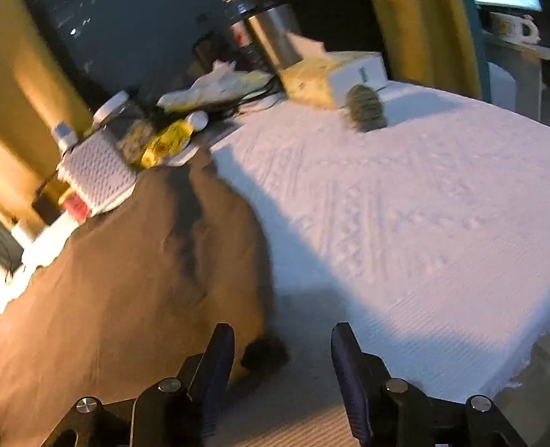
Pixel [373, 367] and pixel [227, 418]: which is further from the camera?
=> pixel [227, 418]
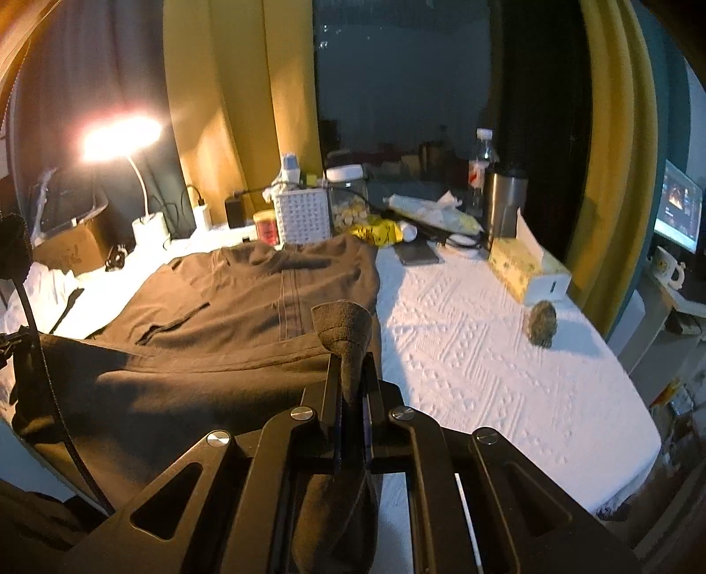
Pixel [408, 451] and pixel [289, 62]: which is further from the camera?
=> pixel [289, 62]
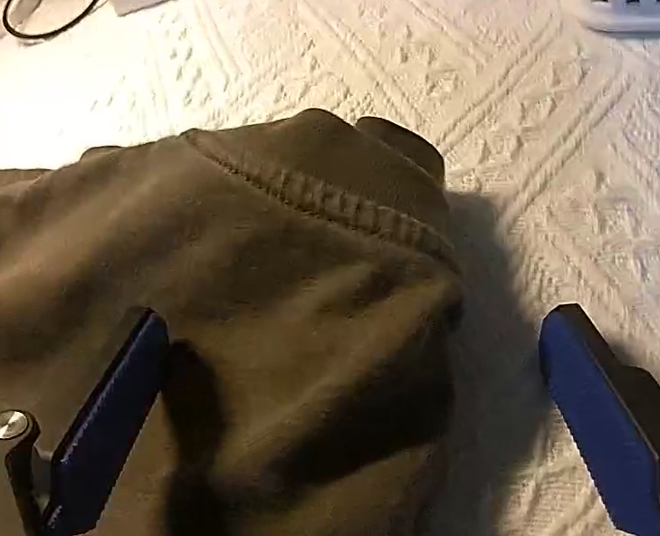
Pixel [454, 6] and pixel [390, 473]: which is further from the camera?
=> pixel [454, 6]
